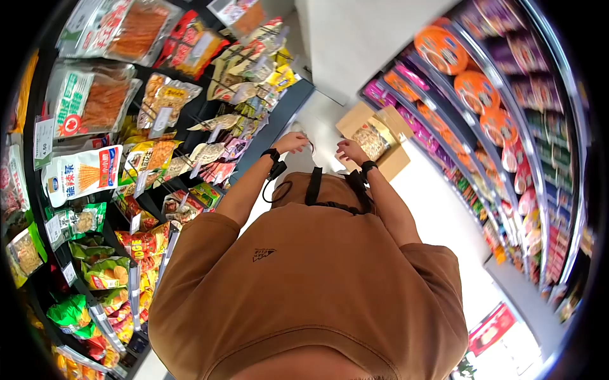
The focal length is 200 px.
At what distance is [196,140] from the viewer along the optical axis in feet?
3.351

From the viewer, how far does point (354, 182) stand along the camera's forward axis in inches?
23.35

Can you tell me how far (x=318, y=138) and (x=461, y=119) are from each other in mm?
1010

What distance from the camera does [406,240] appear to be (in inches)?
13.17

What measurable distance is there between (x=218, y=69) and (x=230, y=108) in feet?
1.162

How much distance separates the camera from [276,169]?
0.582m

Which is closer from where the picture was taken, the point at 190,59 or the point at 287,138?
the point at 190,59

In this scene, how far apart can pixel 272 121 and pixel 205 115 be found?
50.3 cm

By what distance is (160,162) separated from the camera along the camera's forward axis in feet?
1.835

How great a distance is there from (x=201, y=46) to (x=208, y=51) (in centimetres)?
24.7

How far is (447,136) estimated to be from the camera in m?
0.864

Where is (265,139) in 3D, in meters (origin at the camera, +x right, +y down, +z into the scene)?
(-0.237, -0.332, 1.279)

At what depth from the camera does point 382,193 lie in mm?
468

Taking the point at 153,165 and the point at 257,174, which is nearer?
the point at 257,174

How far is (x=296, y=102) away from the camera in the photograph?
1.302 metres

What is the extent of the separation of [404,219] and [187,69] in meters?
0.748

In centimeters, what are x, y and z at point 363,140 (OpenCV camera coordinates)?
(37.5, -29.2, 111.5)

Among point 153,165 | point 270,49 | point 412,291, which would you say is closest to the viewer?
point 412,291

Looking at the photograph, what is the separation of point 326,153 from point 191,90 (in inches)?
44.37

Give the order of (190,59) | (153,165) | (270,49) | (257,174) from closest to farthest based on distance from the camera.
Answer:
(190,59)
(257,174)
(153,165)
(270,49)

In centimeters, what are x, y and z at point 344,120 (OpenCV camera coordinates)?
(24.5, -38.4, 103.5)

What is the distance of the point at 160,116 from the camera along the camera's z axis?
0.329 metres
